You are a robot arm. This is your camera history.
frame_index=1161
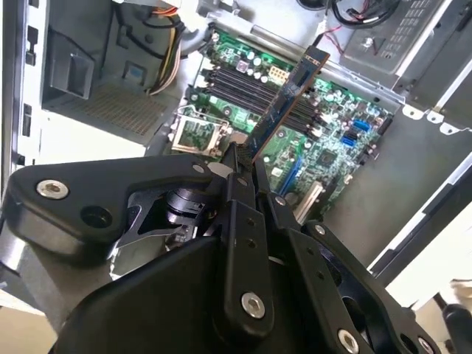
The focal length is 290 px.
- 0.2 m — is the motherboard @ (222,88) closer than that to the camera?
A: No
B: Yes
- A: No
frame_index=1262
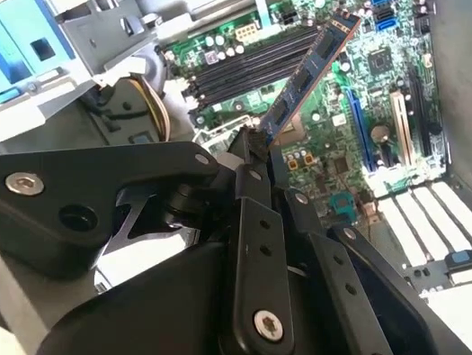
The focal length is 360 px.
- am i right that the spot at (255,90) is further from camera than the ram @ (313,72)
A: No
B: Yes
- B: Yes
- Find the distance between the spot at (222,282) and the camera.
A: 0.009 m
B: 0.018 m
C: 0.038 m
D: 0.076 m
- D: 0.076 m
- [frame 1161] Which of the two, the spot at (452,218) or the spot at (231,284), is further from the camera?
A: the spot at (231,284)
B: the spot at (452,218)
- B: the spot at (452,218)
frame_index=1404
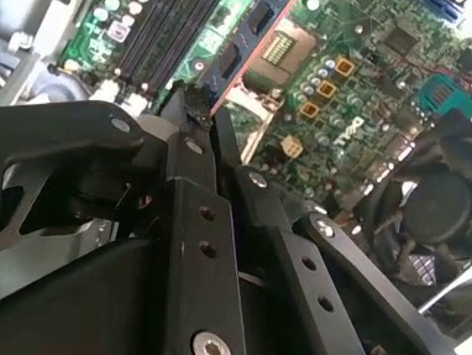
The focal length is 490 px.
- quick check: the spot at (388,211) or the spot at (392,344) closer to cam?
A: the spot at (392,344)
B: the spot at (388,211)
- A: the spot at (392,344)
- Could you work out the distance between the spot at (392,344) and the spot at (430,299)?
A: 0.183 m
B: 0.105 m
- A: 0.183 m
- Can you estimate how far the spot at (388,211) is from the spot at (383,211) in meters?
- 0.003 m.
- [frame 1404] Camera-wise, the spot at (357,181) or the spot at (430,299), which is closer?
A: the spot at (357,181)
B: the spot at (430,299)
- B: the spot at (430,299)
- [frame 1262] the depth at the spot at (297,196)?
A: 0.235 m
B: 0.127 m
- B: 0.127 m
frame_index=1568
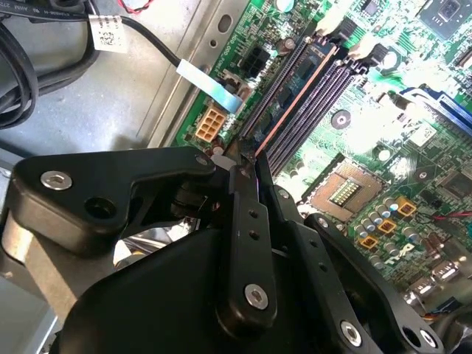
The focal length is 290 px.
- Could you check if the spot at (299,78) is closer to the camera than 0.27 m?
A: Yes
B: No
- A: Yes
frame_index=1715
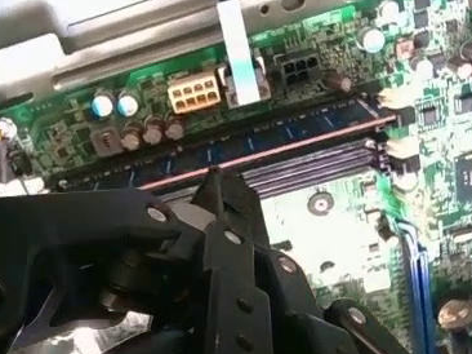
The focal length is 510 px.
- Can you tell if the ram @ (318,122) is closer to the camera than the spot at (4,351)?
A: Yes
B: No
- B: No
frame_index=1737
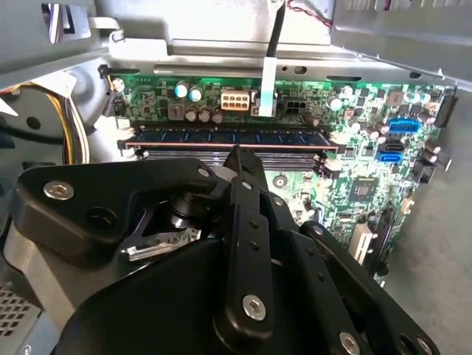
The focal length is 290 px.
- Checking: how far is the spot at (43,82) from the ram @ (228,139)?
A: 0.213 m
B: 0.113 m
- B: 0.113 m
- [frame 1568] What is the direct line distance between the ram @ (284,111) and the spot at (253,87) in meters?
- 0.022 m.
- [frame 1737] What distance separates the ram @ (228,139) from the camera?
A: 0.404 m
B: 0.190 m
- B: 0.190 m
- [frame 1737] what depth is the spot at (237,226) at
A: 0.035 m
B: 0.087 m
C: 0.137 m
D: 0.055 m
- B: 0.087 m
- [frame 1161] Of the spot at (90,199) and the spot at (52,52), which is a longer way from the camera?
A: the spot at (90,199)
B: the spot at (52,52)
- B: the spot at (52,52)
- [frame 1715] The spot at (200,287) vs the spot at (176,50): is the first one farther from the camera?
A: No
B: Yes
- A: No
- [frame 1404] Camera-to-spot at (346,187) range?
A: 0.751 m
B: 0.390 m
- B: 0.390 m
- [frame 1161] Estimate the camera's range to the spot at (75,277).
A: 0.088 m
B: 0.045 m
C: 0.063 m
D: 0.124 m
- C: 0.063 m
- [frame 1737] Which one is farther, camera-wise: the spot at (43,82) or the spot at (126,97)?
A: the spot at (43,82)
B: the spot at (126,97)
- B: the spot at (126,97)
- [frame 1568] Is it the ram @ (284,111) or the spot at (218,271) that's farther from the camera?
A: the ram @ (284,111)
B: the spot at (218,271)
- A: the ram @ (284,111)
